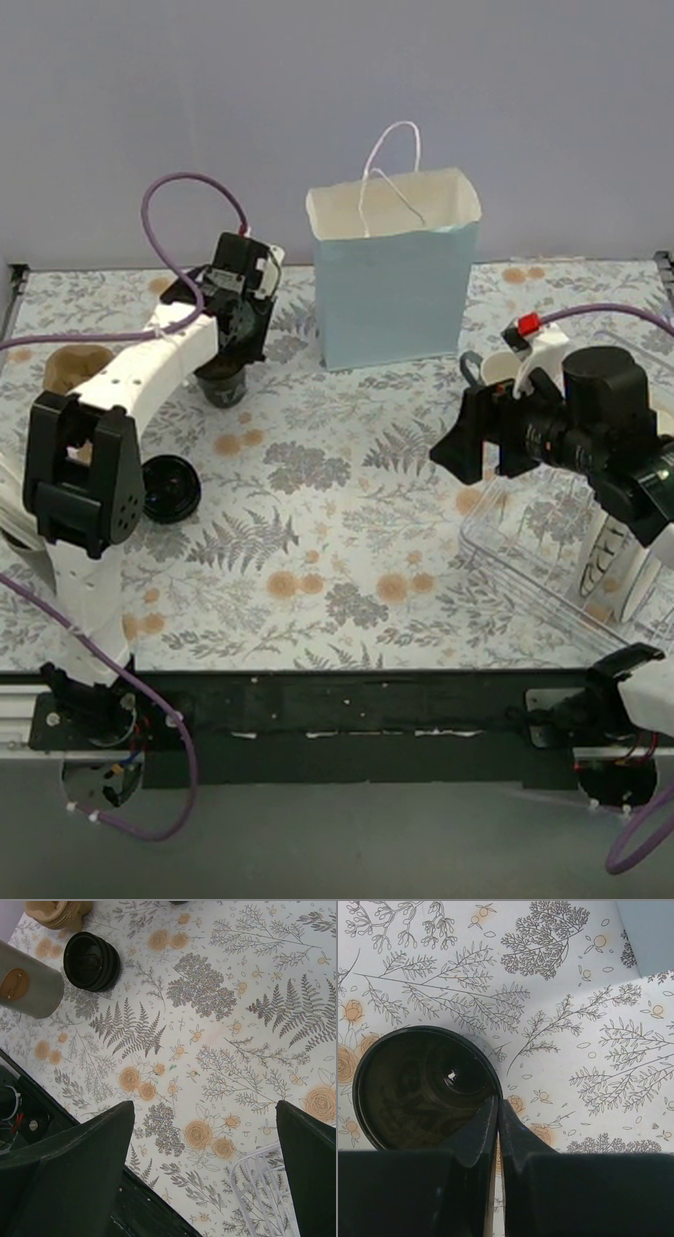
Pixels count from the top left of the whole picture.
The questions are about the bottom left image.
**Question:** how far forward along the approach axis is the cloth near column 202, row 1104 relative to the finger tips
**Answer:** 13.7 centimetres along the approach axis.

